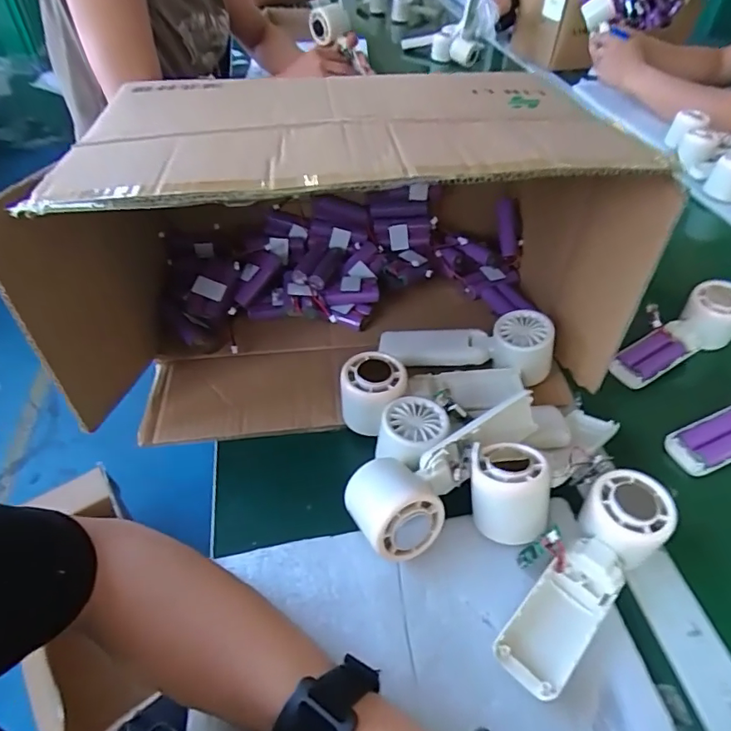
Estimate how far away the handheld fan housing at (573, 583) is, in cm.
34.5
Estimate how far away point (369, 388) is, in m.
0.416
